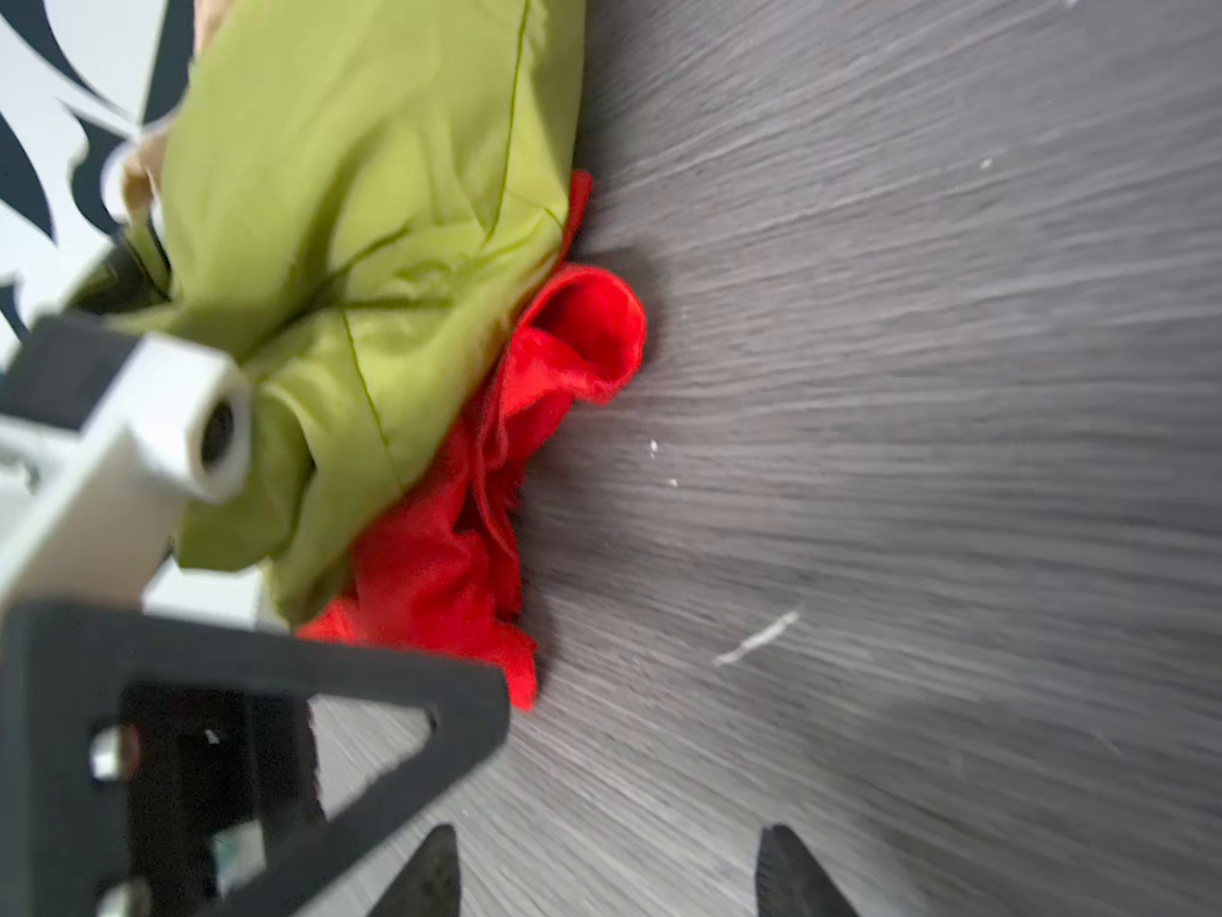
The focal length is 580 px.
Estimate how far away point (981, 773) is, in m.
0.092
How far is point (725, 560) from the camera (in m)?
0.134
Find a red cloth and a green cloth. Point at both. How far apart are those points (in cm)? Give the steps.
Red cloth: at (435, 593), depth ≈ 17.2 cm
Green cloth: at (371, 138), depth ≈ 15.1 cm
Offset across the image ≈ 11.4 cm
Depth offset = 17.2 - 15.1 = 2.1 cm
Distance = sqrt(offset across the image^2 + depth offset^2) = sqrt(11.4^2 + 2.1^2) = 11.6 cm
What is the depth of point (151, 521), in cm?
14.5
